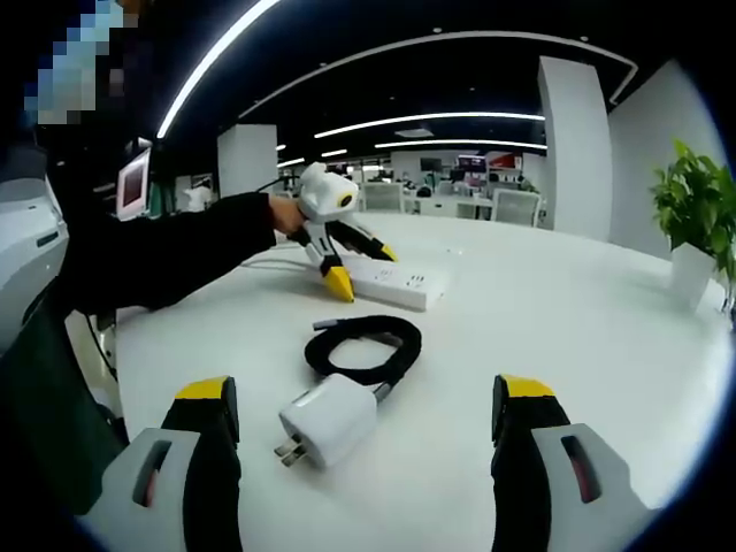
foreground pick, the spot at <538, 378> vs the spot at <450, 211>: The spot at <538, 378>.
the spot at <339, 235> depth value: 41.4 centimetres.
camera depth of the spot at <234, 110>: 335.5 centimetres.
